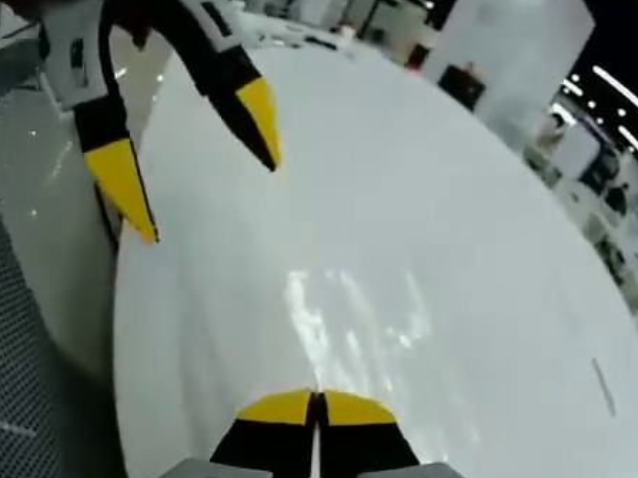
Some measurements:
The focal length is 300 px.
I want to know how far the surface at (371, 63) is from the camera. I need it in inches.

39.8 in

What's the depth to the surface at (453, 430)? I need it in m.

0.181 m

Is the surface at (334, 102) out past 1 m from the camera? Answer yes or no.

No

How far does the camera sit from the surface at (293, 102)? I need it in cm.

45.7 cm

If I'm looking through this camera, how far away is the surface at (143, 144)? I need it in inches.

10.5 in

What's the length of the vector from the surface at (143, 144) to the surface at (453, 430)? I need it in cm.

38.7 cm

